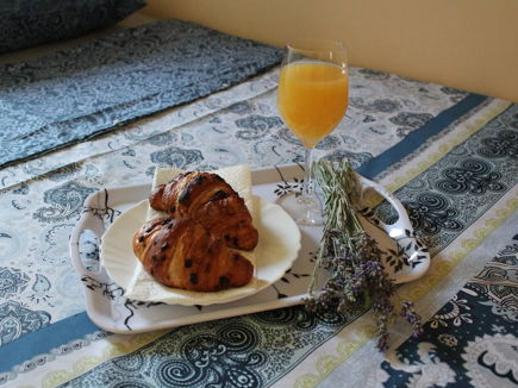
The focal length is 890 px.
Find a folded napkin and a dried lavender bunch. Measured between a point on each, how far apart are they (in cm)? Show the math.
Folded napkin: pixel (189, 296), depth ≈ 85.3 cm
Dried lavender bunch: pixel (351, 258), depth ≈ 90.3 cm
Gap across the image ≈ 16.5 cm
Depth gap = 90.3 − 85.3 = 5.0 cm
Distance = √(gap across the image² + depth gap²) = √(16.5² + 5.0²) = 17.2 cm
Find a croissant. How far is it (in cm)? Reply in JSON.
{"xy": [188, 256], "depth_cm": 85.2}
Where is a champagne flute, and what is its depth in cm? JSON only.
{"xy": [311, 108], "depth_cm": 99.8}
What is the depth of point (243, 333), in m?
0.863
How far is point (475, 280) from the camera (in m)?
0.953
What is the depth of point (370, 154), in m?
1.254
